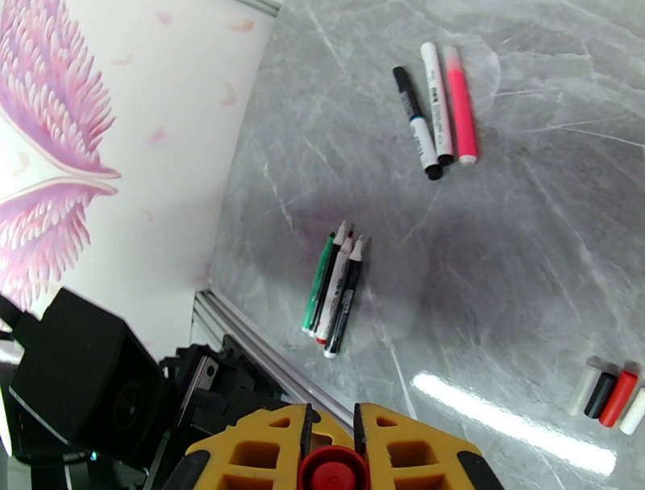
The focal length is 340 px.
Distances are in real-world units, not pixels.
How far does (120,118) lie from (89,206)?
0.20 metres

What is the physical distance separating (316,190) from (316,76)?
19.6 centimetres

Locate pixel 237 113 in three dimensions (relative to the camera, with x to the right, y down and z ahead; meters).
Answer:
(-0.216, -0.307, 0.724)

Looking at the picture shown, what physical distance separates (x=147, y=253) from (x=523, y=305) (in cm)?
71.0

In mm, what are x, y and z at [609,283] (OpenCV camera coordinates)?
(193, 26, 171)

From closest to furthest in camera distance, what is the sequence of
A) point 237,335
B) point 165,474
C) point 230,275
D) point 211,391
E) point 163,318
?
point 165,474
point 211,391
point 237,335
point 230,275
point 163,318

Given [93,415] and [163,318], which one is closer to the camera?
[93,415]

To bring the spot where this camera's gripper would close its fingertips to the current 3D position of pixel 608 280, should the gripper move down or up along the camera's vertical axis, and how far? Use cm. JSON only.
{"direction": "up", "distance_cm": 2.5}

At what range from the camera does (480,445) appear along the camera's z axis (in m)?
0.23

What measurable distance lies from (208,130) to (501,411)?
2.420ft

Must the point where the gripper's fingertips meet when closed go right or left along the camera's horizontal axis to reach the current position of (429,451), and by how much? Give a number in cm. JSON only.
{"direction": "right", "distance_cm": 2.0}

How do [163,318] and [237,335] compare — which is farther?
[163,318]

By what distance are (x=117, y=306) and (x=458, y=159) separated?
730mm

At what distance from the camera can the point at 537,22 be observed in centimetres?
21.5

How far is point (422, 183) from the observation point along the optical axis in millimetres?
313

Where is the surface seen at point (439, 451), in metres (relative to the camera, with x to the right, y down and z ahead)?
(0.023, 0.044, 0.060)

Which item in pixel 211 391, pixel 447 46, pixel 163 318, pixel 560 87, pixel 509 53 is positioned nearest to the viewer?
pixel 211 391

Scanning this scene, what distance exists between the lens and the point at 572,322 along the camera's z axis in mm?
191

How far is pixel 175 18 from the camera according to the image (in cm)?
56.7

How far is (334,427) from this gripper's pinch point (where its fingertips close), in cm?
4.4

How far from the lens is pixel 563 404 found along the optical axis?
18.1cm

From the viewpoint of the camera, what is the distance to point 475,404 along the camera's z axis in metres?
0.24

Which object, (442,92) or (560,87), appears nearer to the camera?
(560,87)

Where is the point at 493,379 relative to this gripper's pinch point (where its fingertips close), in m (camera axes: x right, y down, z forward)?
(0.127, 0.057, 0.143)

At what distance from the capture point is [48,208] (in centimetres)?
50.8

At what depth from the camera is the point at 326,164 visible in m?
0.43

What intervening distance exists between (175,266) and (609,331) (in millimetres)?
776
